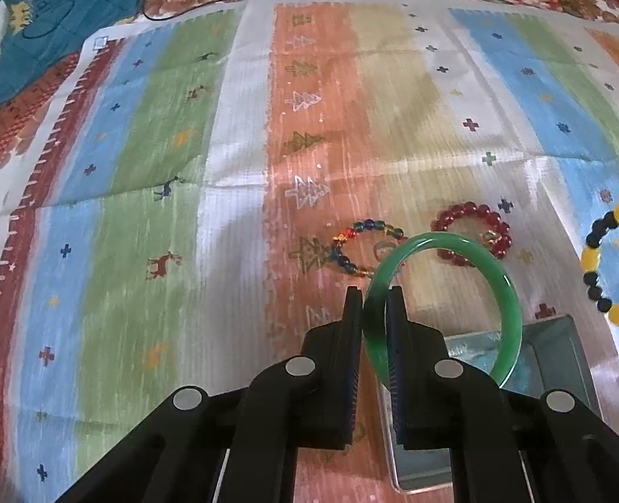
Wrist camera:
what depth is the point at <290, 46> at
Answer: Close to 17.9 in.
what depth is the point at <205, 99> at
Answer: Close to 16.3 in.
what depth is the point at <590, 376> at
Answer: Close to 6.9 in.
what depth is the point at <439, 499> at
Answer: Close to 8.0 in.
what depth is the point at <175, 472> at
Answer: Close to 2.1 in.
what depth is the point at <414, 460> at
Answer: Close to 8.6 in.
